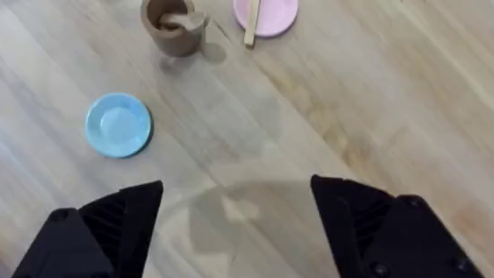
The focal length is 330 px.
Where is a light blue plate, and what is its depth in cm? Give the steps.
Pixel: (118, 125)
Edges: (89, 111), (148, 140)
Size in pixels = √((148 - 89)² + (140 - 111)²) = 66 px
True size ≈ 8.1 cm
Distance from the camera = focal length × true size / size in pixels = 330 × 8.1 / 66 = 40.5 cm
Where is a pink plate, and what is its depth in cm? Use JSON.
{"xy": [280, 17], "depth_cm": 39.9}
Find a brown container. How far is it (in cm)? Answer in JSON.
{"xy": [178, 43], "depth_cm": 36.2}
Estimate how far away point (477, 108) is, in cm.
39.9
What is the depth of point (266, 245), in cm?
39.3
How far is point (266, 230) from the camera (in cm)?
39.4
